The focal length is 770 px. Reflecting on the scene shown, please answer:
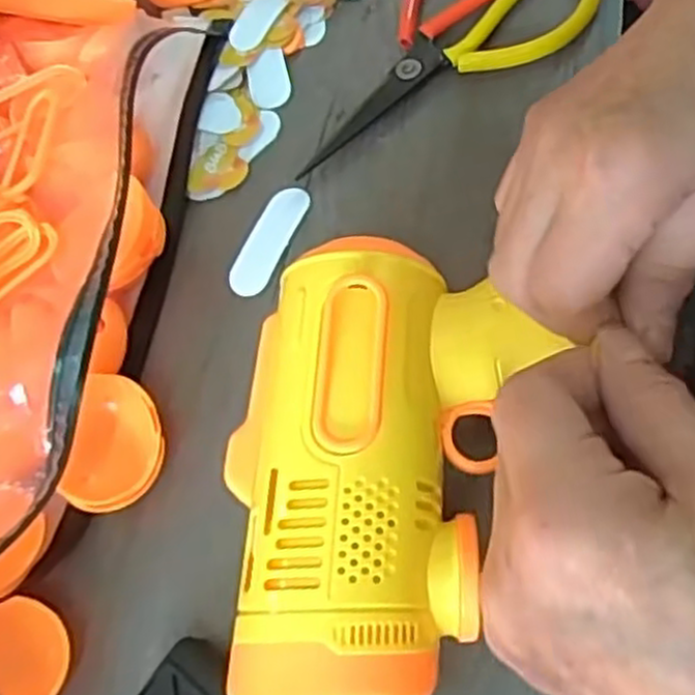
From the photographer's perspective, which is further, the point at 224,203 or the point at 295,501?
the point at 224,203

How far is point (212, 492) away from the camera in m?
0.31

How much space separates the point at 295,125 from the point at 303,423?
17.0 centimetres

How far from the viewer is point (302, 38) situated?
14.59 inches

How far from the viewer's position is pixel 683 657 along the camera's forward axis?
0.14 metres

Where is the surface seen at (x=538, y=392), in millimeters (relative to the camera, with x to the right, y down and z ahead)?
(45, 10, 178)

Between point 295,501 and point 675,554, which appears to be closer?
point 675,554

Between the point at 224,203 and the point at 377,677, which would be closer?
the point at 377,677

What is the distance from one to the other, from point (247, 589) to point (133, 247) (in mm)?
140

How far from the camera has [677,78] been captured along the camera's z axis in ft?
0.57

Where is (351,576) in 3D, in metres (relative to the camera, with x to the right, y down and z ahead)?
(0.004, 0.060, 0.229)

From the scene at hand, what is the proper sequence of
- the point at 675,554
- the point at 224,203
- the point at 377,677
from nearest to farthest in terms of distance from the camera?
the point at 675,554
the point at 377,677
the point at 224,203

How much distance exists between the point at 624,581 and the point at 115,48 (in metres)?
0.32

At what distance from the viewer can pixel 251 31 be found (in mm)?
371

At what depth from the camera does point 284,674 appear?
0.22m

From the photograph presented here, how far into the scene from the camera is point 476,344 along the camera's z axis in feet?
0.88

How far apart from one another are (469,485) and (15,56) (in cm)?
27.7

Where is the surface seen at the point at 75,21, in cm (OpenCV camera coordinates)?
(-12.6, -15.5, 37.0)

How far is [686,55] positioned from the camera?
0.577 ft

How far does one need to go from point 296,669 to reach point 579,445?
102mm

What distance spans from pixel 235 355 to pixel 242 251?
0.05 meters

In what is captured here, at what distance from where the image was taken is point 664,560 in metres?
0.15

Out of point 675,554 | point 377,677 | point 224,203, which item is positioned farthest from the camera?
point 224,203
